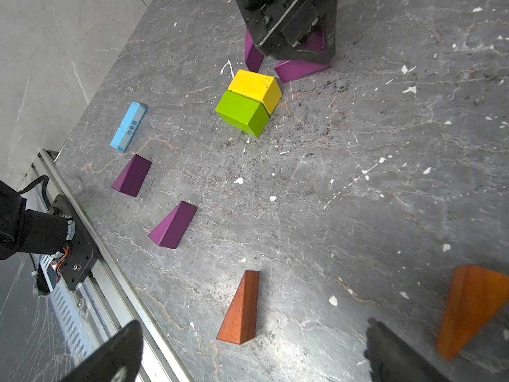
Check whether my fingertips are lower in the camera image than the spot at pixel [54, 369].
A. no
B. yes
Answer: A
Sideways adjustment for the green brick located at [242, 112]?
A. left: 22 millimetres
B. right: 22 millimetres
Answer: A
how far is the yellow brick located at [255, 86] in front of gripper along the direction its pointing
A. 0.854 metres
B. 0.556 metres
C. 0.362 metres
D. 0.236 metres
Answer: D
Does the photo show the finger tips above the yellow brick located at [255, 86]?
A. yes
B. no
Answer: B
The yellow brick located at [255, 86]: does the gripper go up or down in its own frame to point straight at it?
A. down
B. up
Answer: B
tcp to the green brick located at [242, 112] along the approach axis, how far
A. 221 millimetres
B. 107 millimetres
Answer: A
